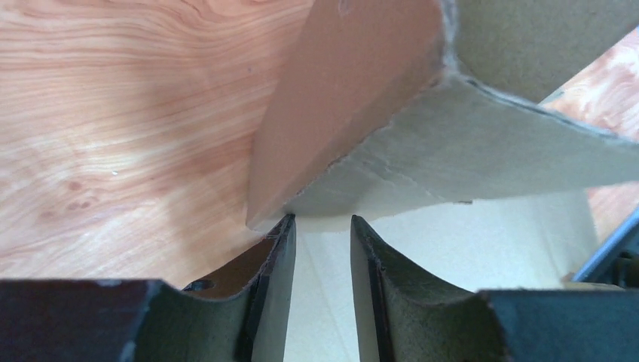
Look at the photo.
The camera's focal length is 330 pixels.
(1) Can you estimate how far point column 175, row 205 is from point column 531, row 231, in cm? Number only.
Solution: 33.3
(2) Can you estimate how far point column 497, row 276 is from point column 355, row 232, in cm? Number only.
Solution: 24.7
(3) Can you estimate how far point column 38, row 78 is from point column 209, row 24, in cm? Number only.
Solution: 9.8
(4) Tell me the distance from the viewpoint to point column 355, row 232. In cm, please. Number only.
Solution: 12.3
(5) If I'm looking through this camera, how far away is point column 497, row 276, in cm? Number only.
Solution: 30.5
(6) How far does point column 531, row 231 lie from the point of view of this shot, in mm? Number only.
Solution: 331
